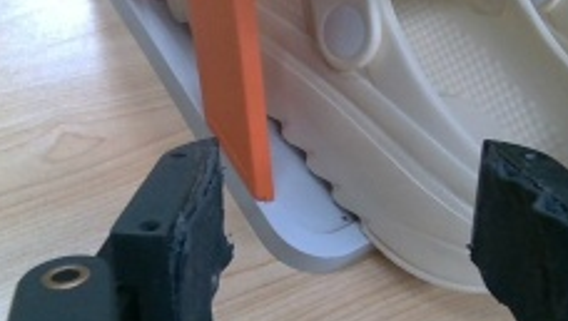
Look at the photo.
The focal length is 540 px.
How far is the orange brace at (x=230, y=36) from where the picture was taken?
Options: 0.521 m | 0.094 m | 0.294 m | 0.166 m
0.166 m
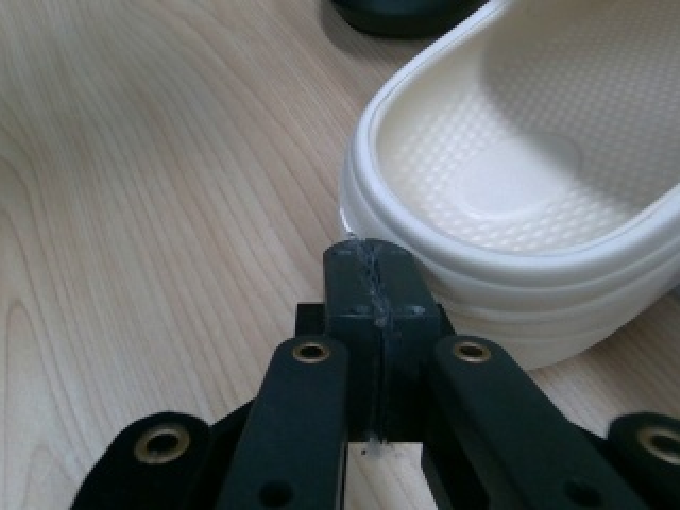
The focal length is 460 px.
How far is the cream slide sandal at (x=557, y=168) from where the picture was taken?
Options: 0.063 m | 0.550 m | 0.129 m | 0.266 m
0.129 m
